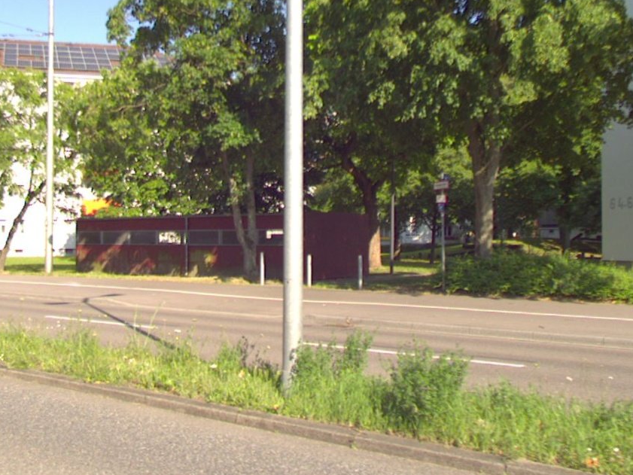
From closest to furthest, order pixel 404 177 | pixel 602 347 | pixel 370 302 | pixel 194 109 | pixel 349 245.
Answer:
pixel 602 347
pixel 370 302
pixel 194 109
pixel 349 245
pixel 404 177

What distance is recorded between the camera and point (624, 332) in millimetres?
12189

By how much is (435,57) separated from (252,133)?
806 centimetres

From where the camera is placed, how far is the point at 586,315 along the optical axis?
14.2 m

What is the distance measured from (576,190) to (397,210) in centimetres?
990

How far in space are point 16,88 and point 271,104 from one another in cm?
1196

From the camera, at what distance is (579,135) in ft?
68.8

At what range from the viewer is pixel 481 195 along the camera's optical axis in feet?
61.6

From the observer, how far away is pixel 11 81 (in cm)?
2765

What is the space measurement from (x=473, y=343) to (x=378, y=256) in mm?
23363

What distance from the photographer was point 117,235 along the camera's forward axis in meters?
28.9

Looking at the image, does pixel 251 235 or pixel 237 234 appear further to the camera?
pixel 237 234

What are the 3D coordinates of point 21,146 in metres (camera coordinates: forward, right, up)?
(28.21, -11.61, 3.48)

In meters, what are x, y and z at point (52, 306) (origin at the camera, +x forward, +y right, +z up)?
(16.47, -6.01, -1.54)

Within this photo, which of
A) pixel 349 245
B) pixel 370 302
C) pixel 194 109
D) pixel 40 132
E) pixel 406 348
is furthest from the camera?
pixel 40 132

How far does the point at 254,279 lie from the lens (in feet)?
75.7

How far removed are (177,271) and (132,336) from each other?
16.4 meters

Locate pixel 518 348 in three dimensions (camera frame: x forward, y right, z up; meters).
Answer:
(10.81, 2.68, -1.47)

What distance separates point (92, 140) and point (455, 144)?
17143 millimetres

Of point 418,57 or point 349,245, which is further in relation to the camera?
point 349,245

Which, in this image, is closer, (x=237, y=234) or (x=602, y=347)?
(x=602, y=347)

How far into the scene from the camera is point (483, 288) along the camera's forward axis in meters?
18.0

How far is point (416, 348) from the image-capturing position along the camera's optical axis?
1038 cm
